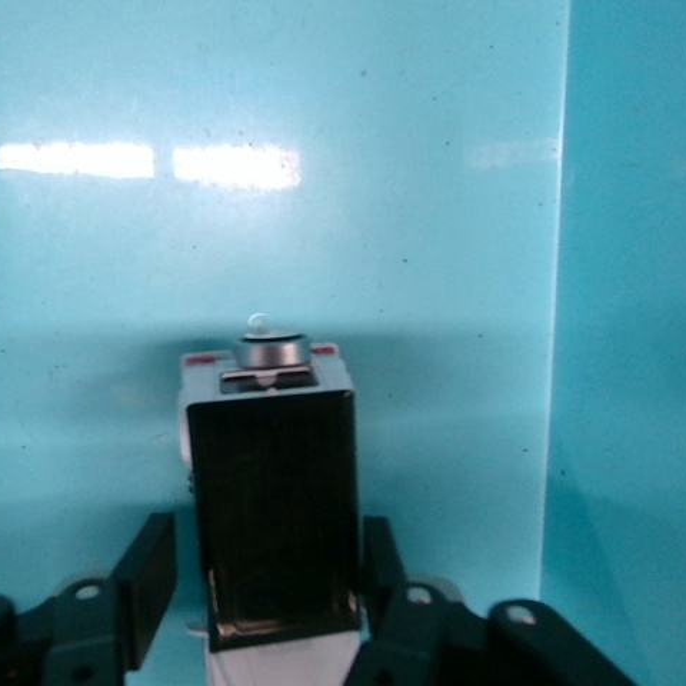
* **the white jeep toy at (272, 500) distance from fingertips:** 27 millimeters
